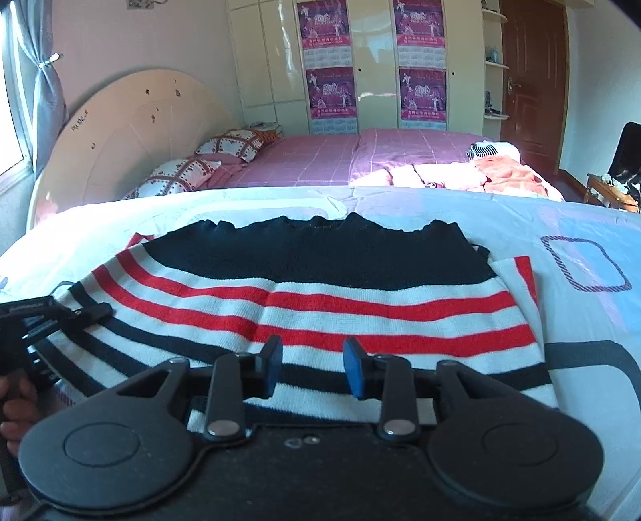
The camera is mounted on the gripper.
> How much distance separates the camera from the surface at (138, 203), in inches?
20.4 inches
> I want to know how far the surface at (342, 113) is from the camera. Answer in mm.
2208 millimetres
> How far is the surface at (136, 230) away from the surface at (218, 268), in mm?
236 millimetres
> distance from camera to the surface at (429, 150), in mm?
1339 millimetres
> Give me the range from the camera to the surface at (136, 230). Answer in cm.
41.8 centimetres
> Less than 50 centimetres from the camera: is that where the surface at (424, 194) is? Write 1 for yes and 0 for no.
1
